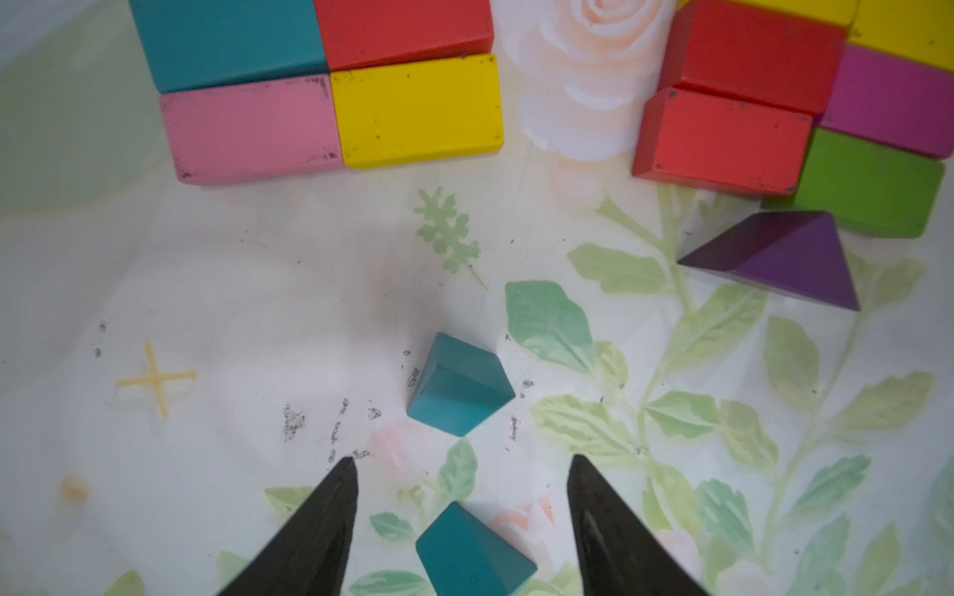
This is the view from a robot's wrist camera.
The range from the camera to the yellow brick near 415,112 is 12.1 centimetres.
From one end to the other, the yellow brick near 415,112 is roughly 5.9 centimetres.
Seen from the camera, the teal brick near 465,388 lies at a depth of 12.8 centimetres.
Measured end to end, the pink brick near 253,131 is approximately 5.9 centimetres.
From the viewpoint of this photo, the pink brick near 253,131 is 11.9 centimetres away.
